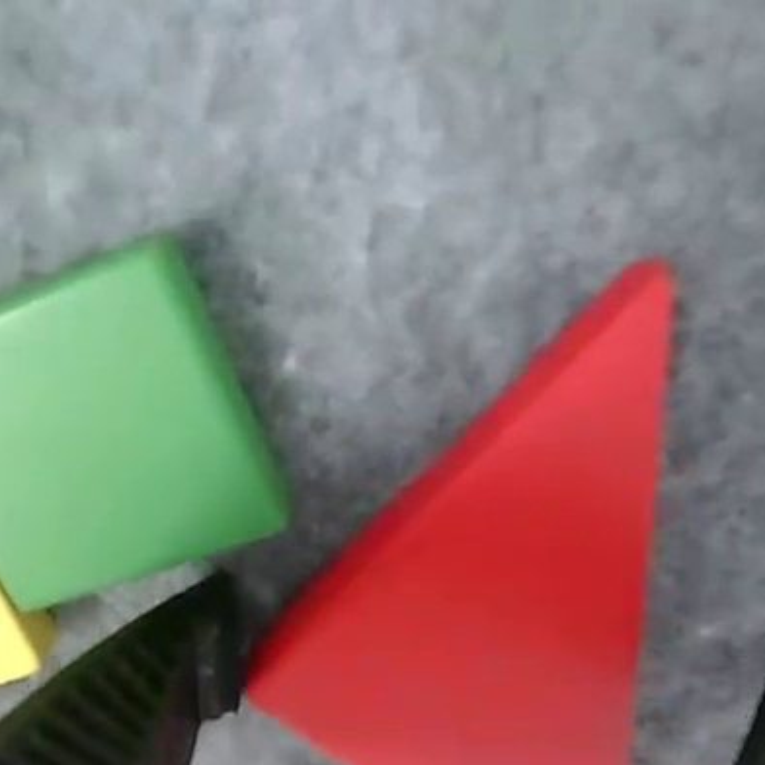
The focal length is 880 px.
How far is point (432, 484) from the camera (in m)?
0.105
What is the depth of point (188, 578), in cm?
11.7
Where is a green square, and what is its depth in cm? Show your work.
Position in the image: (77, 414)
Opposite edges: (18, 291), (144, 572)
Apparent size = √((144 - 18)² + (572 - 291)²) = 308 px
Real size ≈ 3.6 cm
Depth = focal length · real size / apparent size = 880 · 3.6 / 308 = 10.3 cm
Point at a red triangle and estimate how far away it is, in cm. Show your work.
Position in the image: (455, 662)
Opposite edges: (333, 566), (645, 598)
Apparent size = √((645 - 333)² + (598 - 566)²) = 314 px
Real size ≈ 3.8 cm
Depth = focal length · real size / apparent size = 880 · 3.8 / 314 = 10.6 cm
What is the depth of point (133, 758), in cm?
9.3
